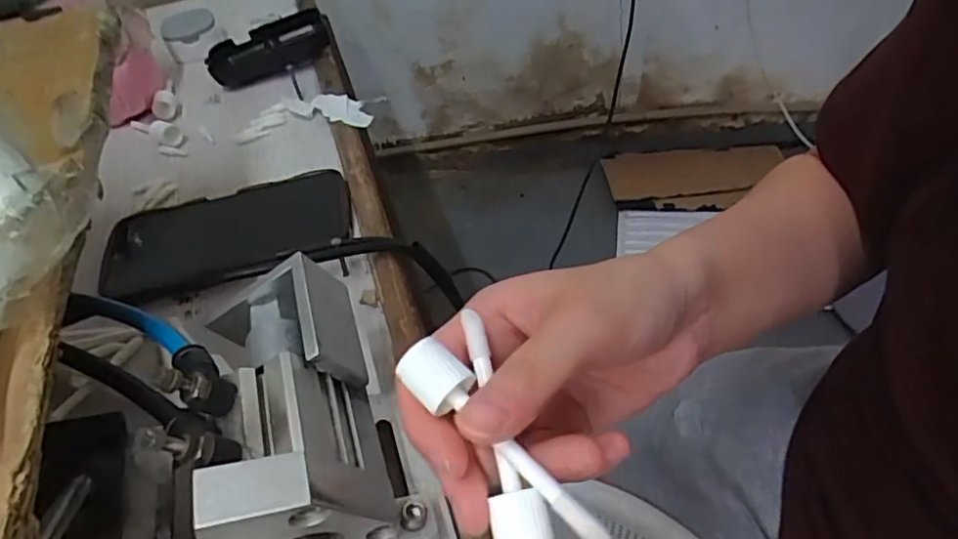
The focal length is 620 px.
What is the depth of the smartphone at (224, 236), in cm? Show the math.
Opposite edges: (100, 269), (350, 202)
Actual size across the line of sight ≈ 18.3 cm
Size in the image = √((350 − 100)² + (269 − 202)²) = 259 px
Distance from the camera = focal length × actual size ÷ size in the image = 620 × 18.3 ÷ 259 = 43.8 cm
